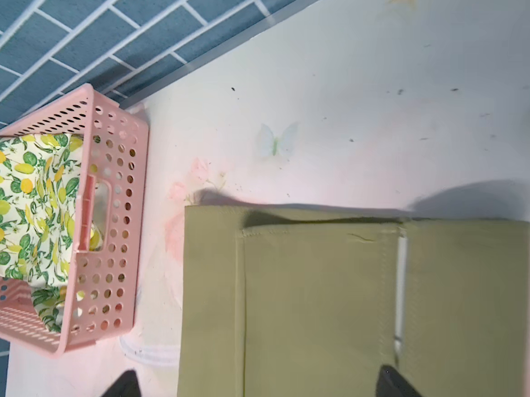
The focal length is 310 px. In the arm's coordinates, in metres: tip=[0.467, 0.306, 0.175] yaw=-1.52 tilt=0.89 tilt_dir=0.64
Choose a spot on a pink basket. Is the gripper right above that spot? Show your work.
Pink basket: pixel (113, 215)
Where the gripper would land: (372, 329)
Error right in the picture ≈ -0.252 m
Error up in the picture ≈ 0.099 m
Picture right, in the arm's axes = (cos(yaw), sin(yaw)) = (cos(-1.52), sin(-1.52)) = (0.051, -0.999)
Picture up, in the arm's axes = (-sin(yaw), cos(yaw)) = (0.999, 0.051)
Move = error right × picture right + error up × picture up = -0.252 × (0.051, -0.999) + 0.099 × (0.999, 0.051) = (0.086, 0.257) m
New position = tip + move = (0.467, 0.306) + (0.086, 0.257) = (0.553, 0.563) m
Length of the move = √(0.086² + 0.257²) = 0.271 m
Lined up (within 0.02 m)? 0.271 ≥ 0.02, so no
